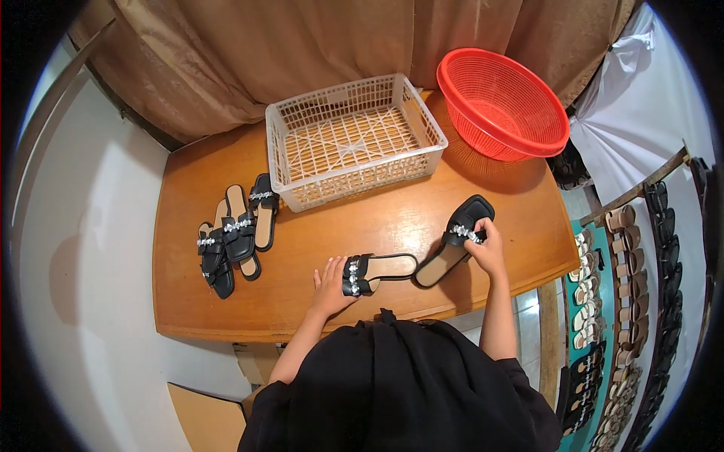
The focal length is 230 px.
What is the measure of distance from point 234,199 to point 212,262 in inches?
7.87

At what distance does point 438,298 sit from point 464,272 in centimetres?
9.1

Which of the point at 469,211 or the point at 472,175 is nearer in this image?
the point at 469,211

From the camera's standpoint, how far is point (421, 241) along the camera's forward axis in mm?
593

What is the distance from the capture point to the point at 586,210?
1.385 m

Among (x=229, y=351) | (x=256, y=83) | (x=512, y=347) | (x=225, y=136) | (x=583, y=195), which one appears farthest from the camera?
(x=583, y=195)

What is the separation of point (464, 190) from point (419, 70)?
1.522ft

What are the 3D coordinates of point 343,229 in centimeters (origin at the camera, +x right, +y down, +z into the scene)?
(-6.3, 1.6, 60.9)

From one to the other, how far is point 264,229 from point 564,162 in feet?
6.369

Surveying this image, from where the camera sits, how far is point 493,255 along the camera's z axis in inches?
15.36

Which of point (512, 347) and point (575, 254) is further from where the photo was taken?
point (575, 254)

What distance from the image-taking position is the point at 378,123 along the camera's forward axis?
71.0 centimetres

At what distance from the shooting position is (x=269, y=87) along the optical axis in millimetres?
573

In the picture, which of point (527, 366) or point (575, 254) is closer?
point (575, 254)

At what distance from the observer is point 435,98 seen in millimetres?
725

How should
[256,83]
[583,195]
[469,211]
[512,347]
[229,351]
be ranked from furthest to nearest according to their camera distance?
1. [583,195]
2. [229,351]
3. [256,83]
4. [469,211]
5. [512,347]

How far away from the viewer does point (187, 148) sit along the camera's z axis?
70.1 centimetres

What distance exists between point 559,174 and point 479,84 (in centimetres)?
122.0

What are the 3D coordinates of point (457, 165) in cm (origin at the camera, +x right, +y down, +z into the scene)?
(27.5, -17.7, 66.2)

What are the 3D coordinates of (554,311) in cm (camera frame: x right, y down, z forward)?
(111.6, 52.9, 97.2)

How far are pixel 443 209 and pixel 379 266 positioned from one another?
0.789 ft

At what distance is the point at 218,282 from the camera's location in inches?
22.02

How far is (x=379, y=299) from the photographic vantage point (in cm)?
56.0
